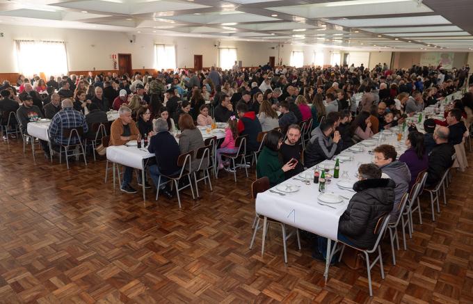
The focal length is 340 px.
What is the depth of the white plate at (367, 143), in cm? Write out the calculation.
Edges: (359, 143), (376, 145)
Actual size ≈ 28.1 cm
Size in the image = sqrt((376 - 359)^2 + (145 - 143)^2) = 17 px
Distance = focal length * actual size / size in the image = 340 * 28.1 / 17 = 562.0 cm
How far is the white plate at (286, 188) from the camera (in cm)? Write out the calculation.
Edges: (276, 188), (300, 189)
Actual size ≈ 23.9 cm
Size in the image = sqrt((300 - 276)^2 + (189 - 188)^2) = 24 px
Distance = focal length * actual size / size in the image = 340 * 23.9 / 24 = 338.6 cm
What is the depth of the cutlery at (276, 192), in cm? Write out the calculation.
Edges: (269, 189), (285, 195)
Actual size ≈ 17.0 cm
Size in the image = sqrt((285 - 269)^2 + (195 - 189)^2) = 17 px
Distance = focal length * actual size / size in the image = 340 * 17.0 / 17 = 340.0 cm
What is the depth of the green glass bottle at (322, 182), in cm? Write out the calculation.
Edges: (323, 169), (321, 192)
Actual size ≈ 23.4 cm
Size in the image = sqrt((323 - 321)^2 + (192 - 169)^2) = 23 px
Distance = focal length * actual size / size in the image = 340 * 23.4 / 23 = 345.9 cm
